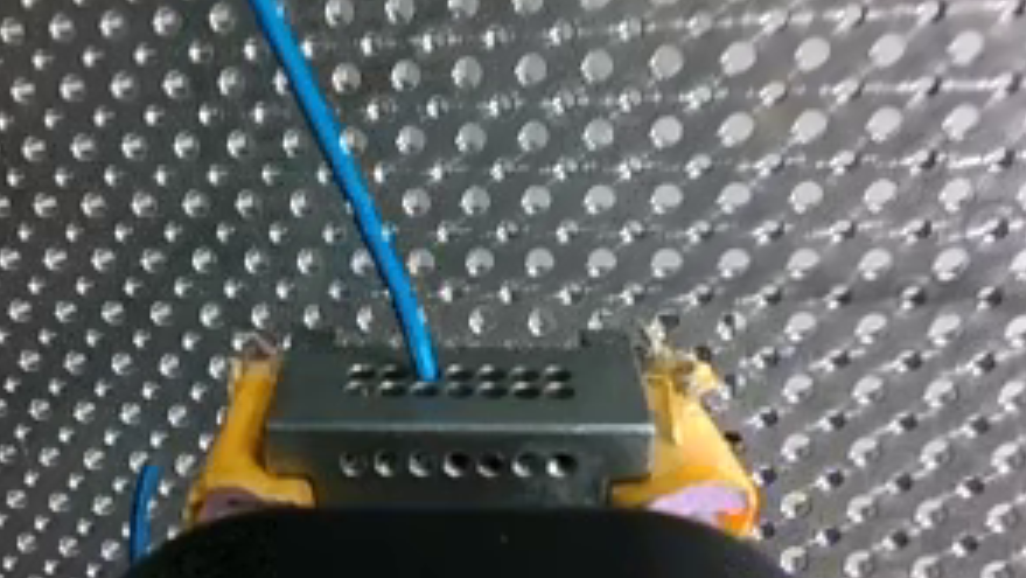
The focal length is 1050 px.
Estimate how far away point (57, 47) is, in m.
0.362
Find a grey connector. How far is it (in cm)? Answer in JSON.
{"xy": [418, 450], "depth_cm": 11.6}
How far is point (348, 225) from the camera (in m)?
0.351
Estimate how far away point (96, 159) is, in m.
0.370
